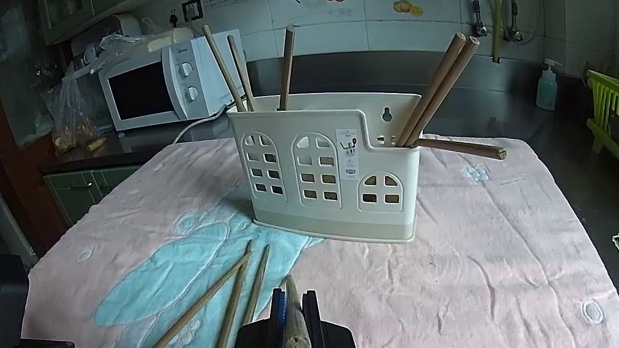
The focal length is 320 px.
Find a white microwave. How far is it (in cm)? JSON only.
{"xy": [177, 83], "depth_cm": 80.7}
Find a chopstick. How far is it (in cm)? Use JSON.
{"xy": [457, 43], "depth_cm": 15.4}
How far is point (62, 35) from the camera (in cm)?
85.7
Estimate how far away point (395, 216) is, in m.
0.306
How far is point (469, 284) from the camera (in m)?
0.256
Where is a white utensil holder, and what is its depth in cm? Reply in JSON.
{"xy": [326, 168], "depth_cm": 29.9}
